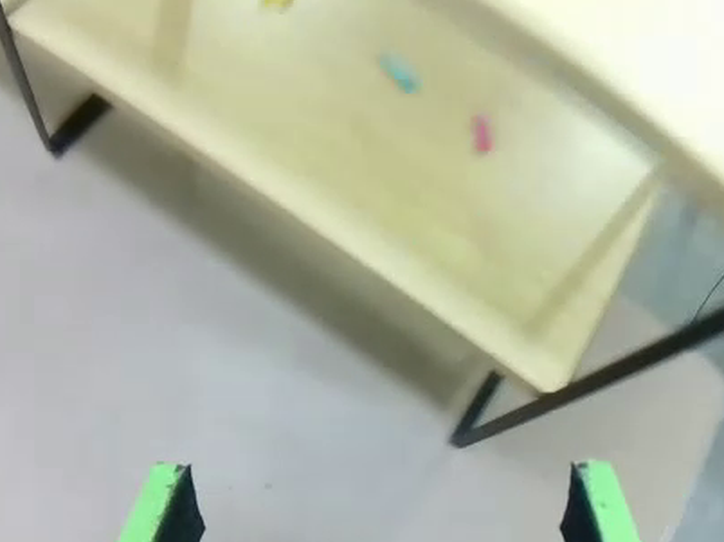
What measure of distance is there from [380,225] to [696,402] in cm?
36.4

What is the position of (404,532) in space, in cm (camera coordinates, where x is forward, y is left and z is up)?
(43.3, -3.0, -18.4)

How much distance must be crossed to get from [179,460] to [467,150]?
0.915 ft

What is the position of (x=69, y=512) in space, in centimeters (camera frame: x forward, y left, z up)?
(39.6, 20.2, -16.5)

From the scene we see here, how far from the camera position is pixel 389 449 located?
1.488 feet

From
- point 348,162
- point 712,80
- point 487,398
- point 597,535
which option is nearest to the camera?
point 597,535

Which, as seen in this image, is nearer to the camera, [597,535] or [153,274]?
[597,535]

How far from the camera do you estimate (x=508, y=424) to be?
0.363 meters

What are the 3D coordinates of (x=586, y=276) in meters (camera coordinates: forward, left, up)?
(0.344, -0.123, -0.002)

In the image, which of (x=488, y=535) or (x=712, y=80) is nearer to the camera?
(x=712, y=80)

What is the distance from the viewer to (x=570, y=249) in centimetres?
34.8

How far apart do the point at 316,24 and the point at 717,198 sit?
278 mm

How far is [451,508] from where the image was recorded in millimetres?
445

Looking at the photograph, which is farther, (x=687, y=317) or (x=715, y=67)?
(x=687, y=317)

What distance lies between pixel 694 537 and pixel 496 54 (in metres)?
1.333

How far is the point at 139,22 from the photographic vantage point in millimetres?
357

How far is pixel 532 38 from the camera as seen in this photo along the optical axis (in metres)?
0.165

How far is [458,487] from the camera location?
17.78 inches

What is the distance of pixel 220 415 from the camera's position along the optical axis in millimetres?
441

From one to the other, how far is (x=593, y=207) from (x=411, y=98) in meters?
0.123

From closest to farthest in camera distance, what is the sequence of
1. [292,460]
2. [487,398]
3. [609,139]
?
[609,139]
[292,460]
[487,398]

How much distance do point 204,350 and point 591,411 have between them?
0.305m

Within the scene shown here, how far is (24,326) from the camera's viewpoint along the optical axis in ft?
1.431
